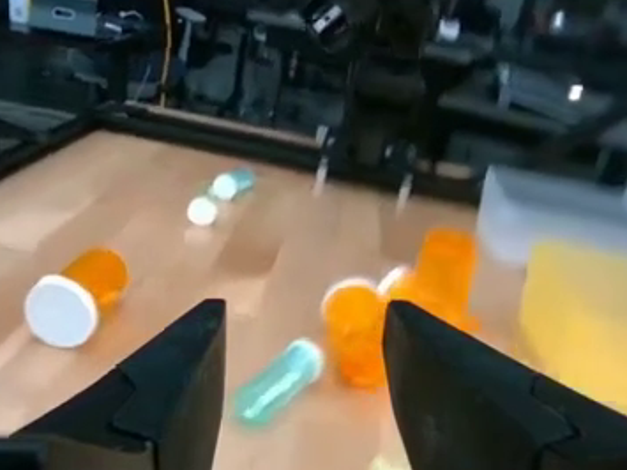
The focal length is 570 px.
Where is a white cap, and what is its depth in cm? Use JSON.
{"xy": [62, 315], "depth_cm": 35.2}
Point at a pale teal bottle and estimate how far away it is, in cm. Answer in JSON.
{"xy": [262, 398], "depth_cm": 32.3}
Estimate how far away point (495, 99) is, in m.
1.135
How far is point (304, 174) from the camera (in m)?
0.756
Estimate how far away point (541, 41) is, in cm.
337.8
